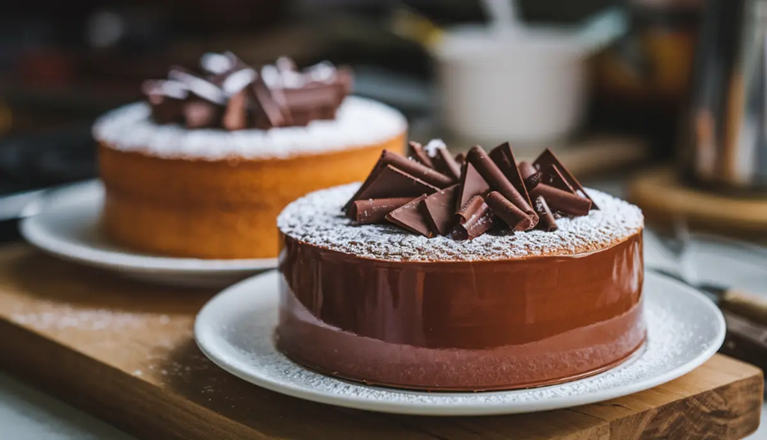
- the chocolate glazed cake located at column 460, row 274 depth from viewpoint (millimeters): 661
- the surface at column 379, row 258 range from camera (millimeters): 672
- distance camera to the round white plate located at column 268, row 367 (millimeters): 700
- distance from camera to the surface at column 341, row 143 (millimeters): 919
